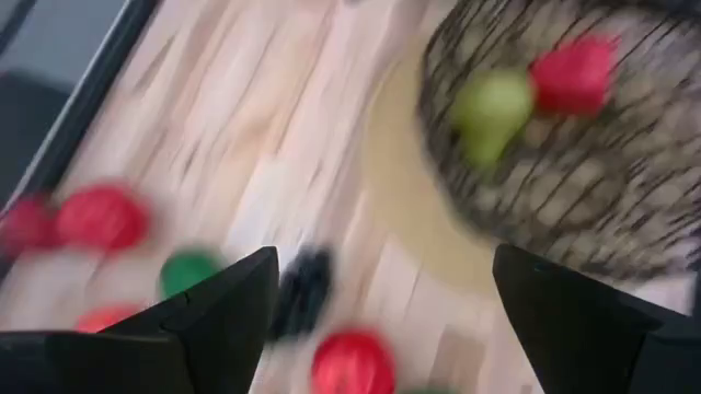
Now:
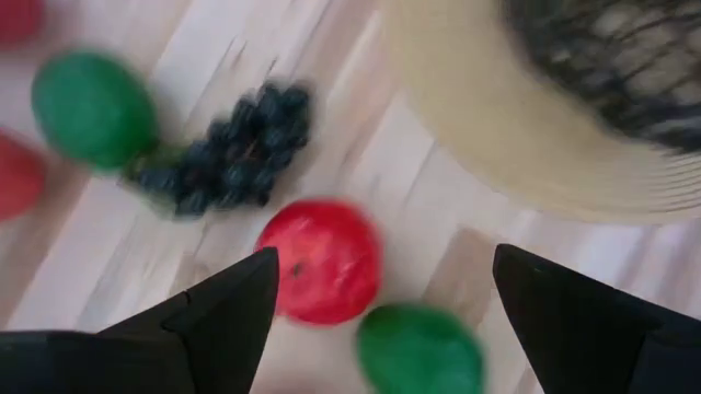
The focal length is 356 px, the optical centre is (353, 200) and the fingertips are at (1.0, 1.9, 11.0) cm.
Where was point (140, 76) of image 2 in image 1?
[213, 254]
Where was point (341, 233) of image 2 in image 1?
[363, 350]
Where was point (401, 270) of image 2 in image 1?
[409, 366]
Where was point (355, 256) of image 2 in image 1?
[376, 364]
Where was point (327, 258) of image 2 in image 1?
[358, 370]
